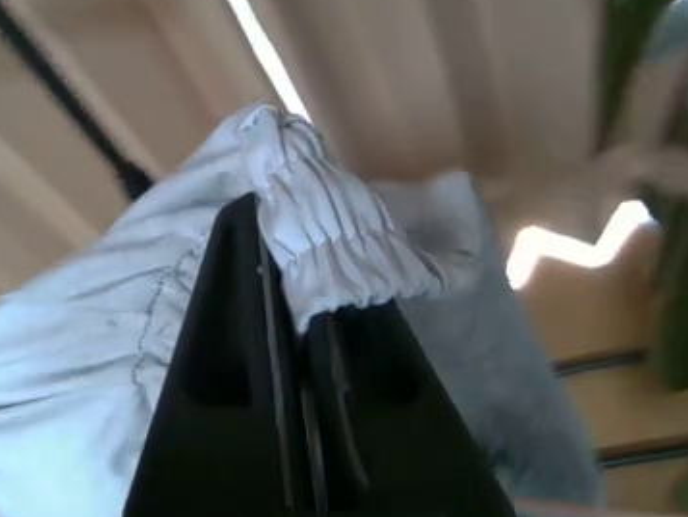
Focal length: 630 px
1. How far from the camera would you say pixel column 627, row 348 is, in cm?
119.5 centimetres
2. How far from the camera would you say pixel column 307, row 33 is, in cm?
73.1 centimetres
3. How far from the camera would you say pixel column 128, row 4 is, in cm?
66.7 centimetres
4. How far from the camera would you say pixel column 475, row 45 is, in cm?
79.3 centimetres
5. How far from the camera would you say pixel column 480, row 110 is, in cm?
88.3 centimetres
